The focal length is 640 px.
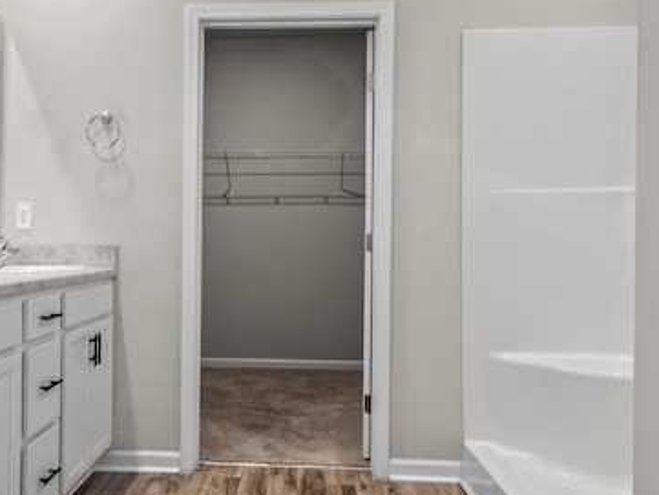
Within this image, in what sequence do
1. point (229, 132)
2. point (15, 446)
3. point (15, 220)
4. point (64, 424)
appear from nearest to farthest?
point (15, 446) → point (64, 424) → point (15, 220) → point (229, 132)

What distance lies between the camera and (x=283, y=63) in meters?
5.13

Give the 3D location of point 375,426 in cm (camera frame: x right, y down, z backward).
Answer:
(18, 75, -267)

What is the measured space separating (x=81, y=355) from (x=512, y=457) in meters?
1.68

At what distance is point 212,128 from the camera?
511 cm

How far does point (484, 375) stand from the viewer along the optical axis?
2684mm

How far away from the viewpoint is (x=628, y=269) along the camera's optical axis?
2.70 metres

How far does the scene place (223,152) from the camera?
5117mm

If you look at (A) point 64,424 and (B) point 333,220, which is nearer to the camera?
(A) point 64,424

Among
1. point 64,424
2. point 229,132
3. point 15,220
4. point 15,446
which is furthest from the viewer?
point 229,132

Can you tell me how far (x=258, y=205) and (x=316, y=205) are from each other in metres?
0.47

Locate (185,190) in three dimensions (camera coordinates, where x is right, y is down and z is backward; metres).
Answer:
(-0.62, -0.24, -2.67)

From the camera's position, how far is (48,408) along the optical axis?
75.0 inches

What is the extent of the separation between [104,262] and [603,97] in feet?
7.05

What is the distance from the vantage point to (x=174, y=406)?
2.65 m

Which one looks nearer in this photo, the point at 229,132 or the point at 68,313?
the point at 68,313

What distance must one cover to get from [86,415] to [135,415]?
40 centimetres

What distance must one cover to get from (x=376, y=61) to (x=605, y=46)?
2.95 feet

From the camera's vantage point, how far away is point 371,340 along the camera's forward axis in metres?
2.74

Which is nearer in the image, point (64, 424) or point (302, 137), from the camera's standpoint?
point (64, 424)

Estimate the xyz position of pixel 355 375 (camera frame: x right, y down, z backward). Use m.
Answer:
(0.19, 1.00, -4.99)

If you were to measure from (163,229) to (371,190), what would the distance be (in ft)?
2.97

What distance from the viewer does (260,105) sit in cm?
511
